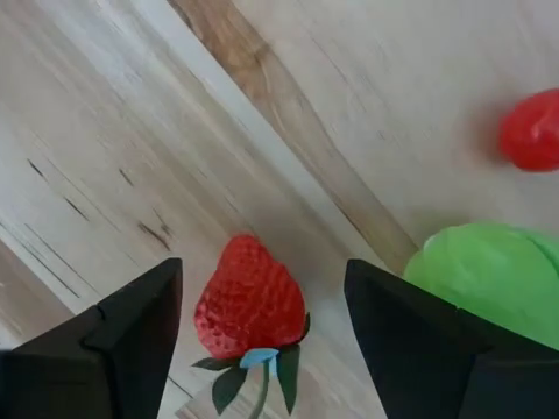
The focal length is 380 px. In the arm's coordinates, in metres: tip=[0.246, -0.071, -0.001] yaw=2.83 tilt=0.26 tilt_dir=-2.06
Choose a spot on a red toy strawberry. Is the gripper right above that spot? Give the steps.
Red toy strawberry: at (247, 309)
Spot straight below the gripper: (273, 279)
Error right in the image ≈ -0.009 m
Error up in the image ≈ -0.004 m
Image right, in the arm's axes = (cos(yaw), sin(yaw)) = (cos(2.83), sin(2.83)) = (-0.952, 0.307)
Image up, in the arm's axes = (-sin(yaw), cos(yaw)) = (-0.307, -0.952)
Move = error right × image right + error up × image up = -0.009 × (-0.952, 0.307) + (-0.004) × (-0.307, -0.952) = (0.010, 0.001) m
Goal = tip + move = (0.246, -0.071) + (0.010, 0.001) = (0.256, -0.070) m
Distance to move = √(0.010² + 0.001²) = 0.010 m
Lined up (within 0.02 m)? 0.010 < 0.02, so yes
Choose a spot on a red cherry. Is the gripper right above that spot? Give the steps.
Red cherry: at (547, 128)
Spot straight below the gripper: (273, 279)
Error right in the image ≈ 0.077 m
Error up in the image ≈ 0.042 m
Image right, in the arm's axes = (cos(yaw), sin(yaw)) = (cos(2.83), sin(2.83)) = (-0.952, 0.307)
Image up, in the arm's axes = (-sin(yaw), cos(yaw)) = (-0.307, -0.952)
Move = error right × image right + error up × image up = 0.077 × (-0.952, 0.307) + 0.042 × (-0.307, -0.952) = (-0.086, -0.016) m
Goal = tip + move = (0.246, -0.071) + (-0.086, -0.016) = (0.160, -0.087) m
Distance to move = √((-0.086)² + (-0.016)²) = 0.087 m
Lined up (within 0.02 m)? 0.087 ≥ 0.02, so no
